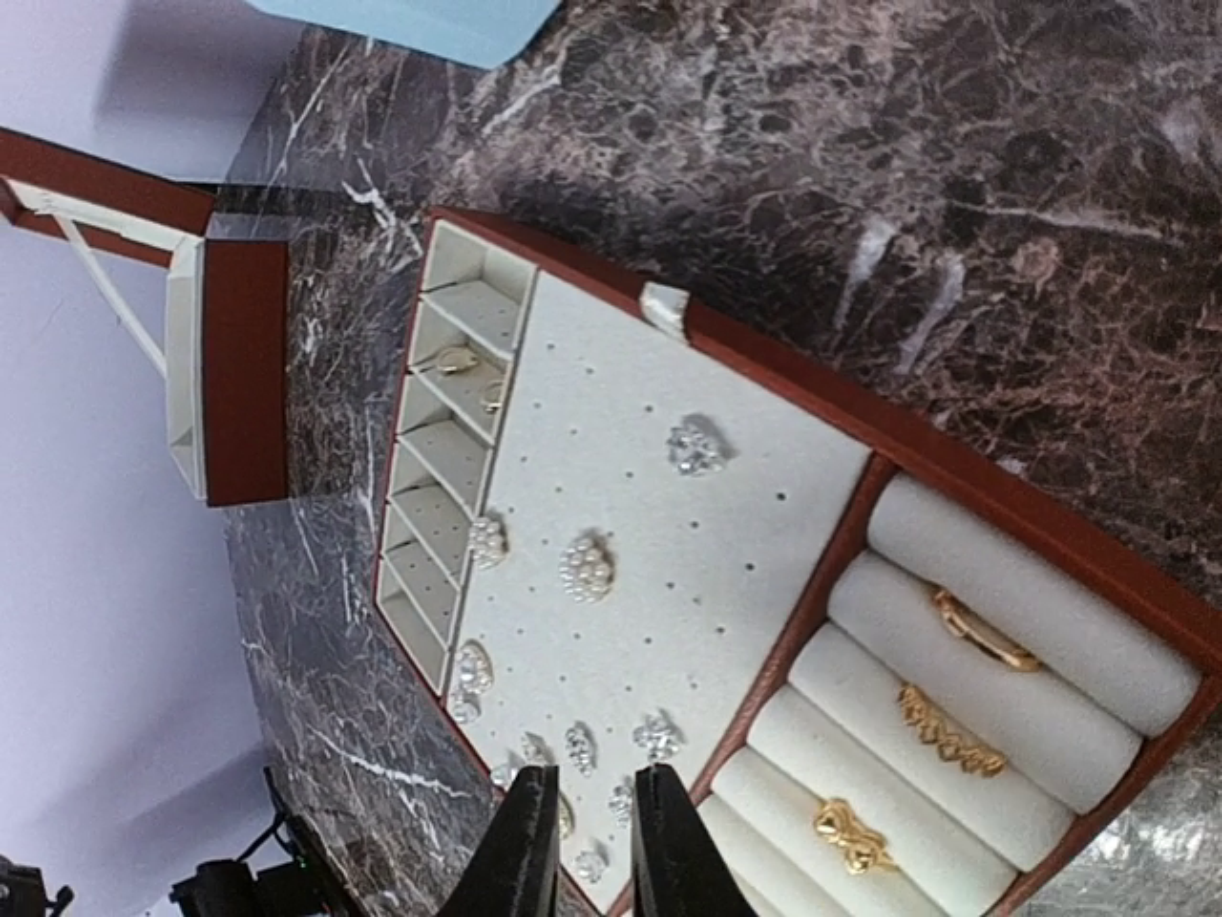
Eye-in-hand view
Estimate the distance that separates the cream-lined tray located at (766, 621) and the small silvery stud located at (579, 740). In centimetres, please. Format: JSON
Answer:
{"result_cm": 6.7}
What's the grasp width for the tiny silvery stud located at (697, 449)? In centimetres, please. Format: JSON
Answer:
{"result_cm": 1.0}
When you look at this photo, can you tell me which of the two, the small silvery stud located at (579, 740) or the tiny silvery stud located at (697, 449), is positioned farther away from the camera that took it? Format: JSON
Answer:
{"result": "small silvery stud"}
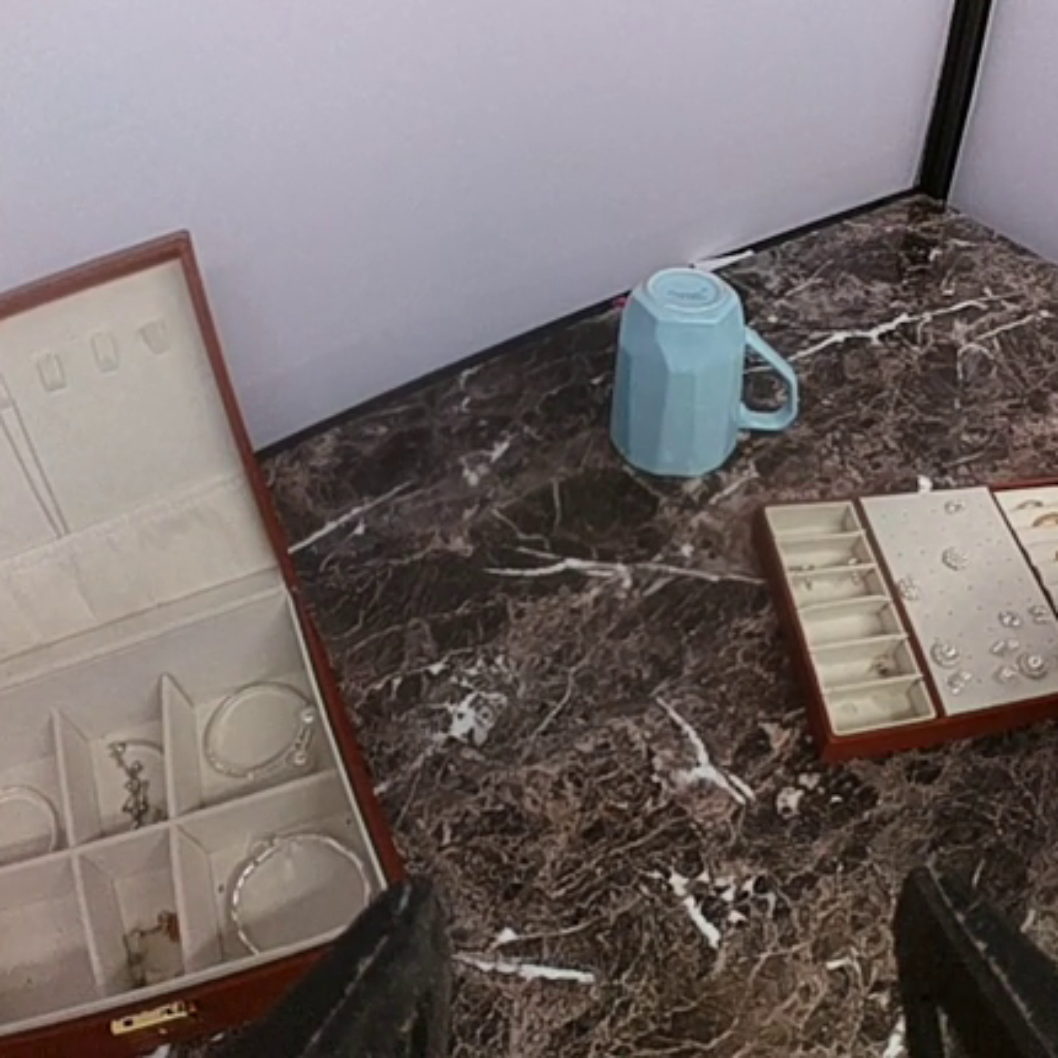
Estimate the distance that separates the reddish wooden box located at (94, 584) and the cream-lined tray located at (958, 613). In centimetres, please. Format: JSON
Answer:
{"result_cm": 43.6}
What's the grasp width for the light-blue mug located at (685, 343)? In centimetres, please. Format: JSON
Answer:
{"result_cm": 10.8}
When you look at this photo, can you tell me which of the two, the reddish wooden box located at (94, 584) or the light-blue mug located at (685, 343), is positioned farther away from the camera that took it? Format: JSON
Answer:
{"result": "light-blue mug"}
